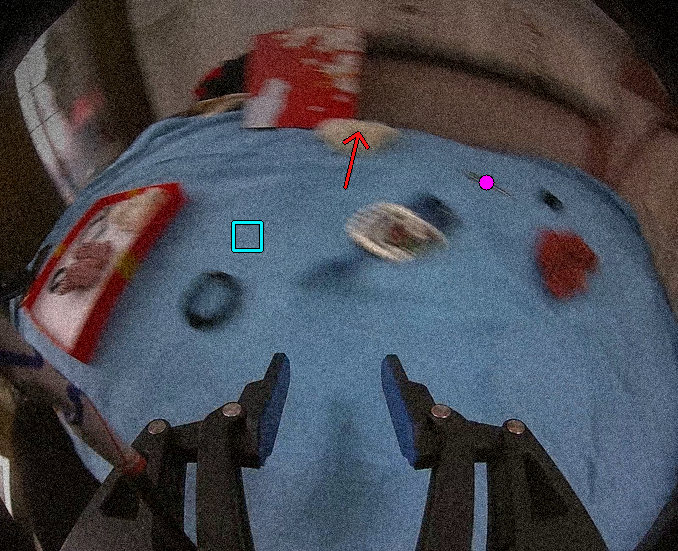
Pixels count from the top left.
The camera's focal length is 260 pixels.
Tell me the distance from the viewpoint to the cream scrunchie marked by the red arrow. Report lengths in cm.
34.6 cm.

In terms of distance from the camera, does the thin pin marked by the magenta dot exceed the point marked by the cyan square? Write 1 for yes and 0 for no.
1

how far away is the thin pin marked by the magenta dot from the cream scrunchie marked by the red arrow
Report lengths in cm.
20.5 cm.

